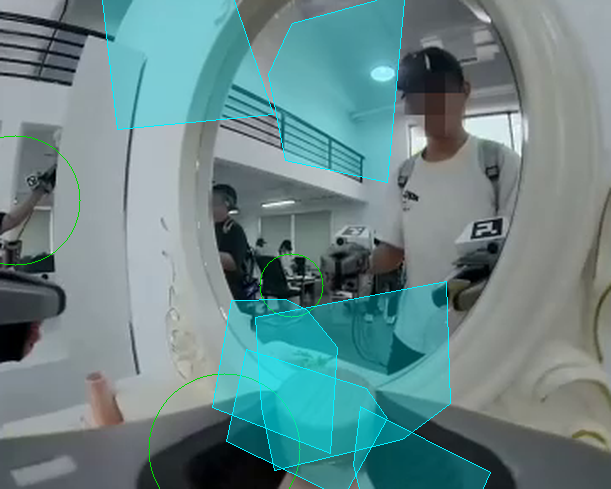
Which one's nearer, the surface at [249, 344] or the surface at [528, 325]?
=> the surface at [528, 325]
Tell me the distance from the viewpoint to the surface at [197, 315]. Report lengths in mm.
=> 362 mm
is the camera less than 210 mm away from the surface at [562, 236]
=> yes
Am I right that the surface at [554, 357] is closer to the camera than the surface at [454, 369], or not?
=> yes
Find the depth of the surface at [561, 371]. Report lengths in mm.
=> 104 mm
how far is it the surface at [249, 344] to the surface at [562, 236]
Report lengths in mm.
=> 362 mm
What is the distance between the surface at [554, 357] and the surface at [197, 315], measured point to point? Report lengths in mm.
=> 410 mm
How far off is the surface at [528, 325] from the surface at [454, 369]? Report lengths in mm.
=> 61 mm
